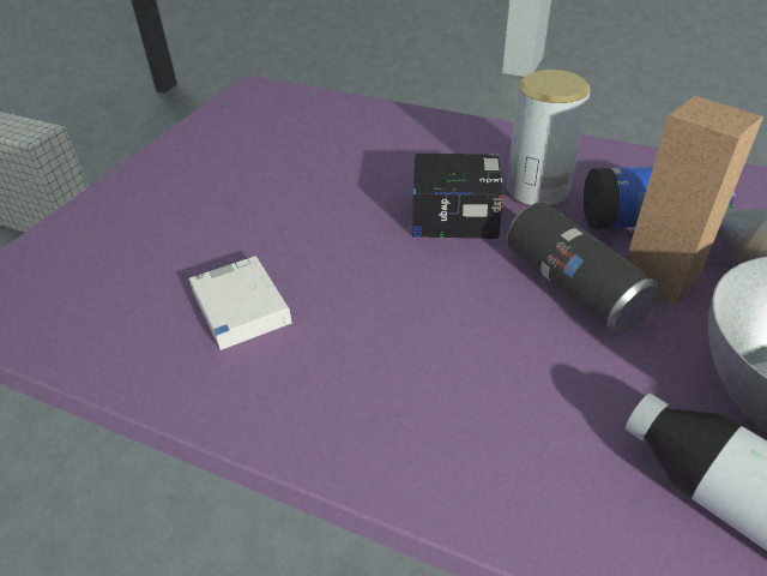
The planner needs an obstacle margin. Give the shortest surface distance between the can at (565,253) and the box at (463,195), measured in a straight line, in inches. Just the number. 0.9
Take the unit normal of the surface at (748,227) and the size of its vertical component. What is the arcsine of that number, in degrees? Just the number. 36
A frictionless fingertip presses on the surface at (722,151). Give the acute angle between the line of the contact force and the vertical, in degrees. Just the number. 90
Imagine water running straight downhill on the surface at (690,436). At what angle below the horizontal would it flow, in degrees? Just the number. 39
